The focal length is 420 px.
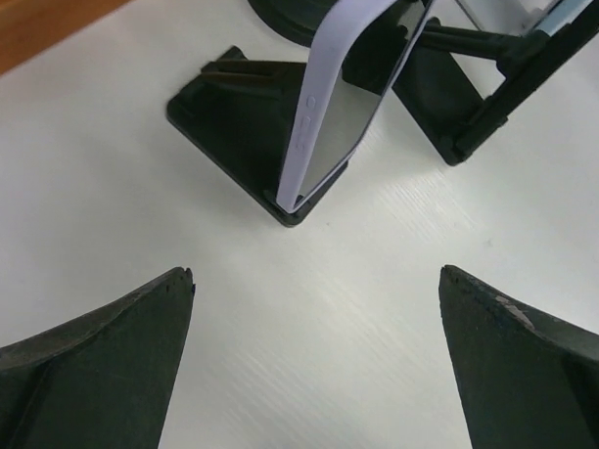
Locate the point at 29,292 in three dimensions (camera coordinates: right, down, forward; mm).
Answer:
(-143, 36, 230)

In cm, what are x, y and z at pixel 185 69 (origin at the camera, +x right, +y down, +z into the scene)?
(-7.6, -10.3, 28.4)

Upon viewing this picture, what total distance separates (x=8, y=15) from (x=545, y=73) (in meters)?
0.29

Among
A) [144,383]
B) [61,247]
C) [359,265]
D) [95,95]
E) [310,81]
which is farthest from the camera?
[359,265]

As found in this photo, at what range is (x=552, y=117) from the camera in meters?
0.40

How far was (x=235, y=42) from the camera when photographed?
0.30m

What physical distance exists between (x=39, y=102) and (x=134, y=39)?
0.231 ft

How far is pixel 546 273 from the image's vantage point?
0.36 m

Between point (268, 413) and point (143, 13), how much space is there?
0.27m

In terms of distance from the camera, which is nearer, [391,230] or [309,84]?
[309,84]

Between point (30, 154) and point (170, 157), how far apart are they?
0.246 feet

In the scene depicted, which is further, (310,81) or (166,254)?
(166,254)

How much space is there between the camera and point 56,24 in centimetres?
24.5

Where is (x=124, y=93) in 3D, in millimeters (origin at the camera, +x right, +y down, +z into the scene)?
(-109, -82, 268)

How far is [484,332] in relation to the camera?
10.5cm

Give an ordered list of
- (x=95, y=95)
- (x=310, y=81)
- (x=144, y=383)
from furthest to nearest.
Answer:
(x=95, y=95)
(x=310, y=81)
(x=144, y=383)

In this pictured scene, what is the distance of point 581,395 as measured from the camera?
66mm

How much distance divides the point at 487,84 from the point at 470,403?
1.119 feet

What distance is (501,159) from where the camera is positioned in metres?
0.37

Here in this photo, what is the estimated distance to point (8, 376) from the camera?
2.55 inches

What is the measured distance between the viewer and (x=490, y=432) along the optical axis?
10.3cm

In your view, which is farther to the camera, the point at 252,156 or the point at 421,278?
the point at 421,278

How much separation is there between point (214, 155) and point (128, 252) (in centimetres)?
7.9
